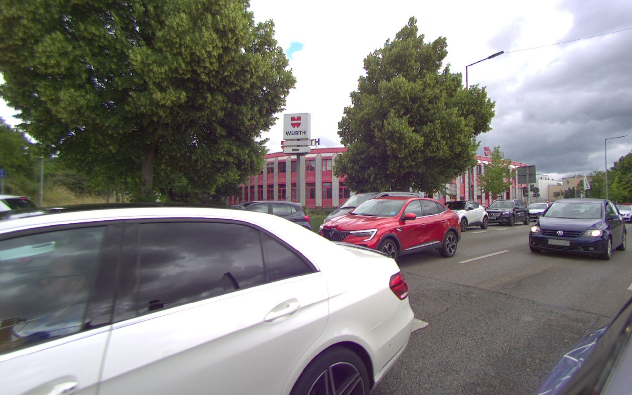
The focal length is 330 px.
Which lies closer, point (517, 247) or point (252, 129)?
point (517, 247)

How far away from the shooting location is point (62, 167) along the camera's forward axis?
37.8 ft

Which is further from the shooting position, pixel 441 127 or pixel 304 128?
pixel 304 128

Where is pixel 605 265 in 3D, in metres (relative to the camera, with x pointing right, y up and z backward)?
(6.62, -1.56, -7.37)

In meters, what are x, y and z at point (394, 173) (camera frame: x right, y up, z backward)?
(5.14, 1.21, -20.25)

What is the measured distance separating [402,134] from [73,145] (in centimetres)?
1357

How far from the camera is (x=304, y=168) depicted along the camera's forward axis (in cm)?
4114

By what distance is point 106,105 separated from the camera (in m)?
10.6

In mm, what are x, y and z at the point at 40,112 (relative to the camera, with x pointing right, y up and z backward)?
(-8177, 2362, -9839)

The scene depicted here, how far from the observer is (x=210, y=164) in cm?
1168

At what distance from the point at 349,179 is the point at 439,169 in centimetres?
575

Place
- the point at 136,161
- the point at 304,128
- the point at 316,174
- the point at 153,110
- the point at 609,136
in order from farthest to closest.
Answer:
the point at 609,136 > the point at 316,174 > the point at 304,128 > the point at 136,161 > the point at 153,110

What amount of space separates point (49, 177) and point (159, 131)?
30767 millimetres

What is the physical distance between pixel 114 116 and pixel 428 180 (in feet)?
54.8

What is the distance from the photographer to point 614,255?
840 centimetres

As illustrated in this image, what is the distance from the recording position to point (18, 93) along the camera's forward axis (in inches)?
428

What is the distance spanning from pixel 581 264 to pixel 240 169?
35.3ft

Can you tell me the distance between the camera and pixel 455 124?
55.2ft

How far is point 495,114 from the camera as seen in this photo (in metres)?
18.5

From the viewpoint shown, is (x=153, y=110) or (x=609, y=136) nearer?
(x=153, y=110)

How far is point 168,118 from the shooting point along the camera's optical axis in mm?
9294

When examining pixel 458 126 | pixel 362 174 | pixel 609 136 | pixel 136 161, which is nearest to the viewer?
pixel 136 161

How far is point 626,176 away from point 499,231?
6066 cm
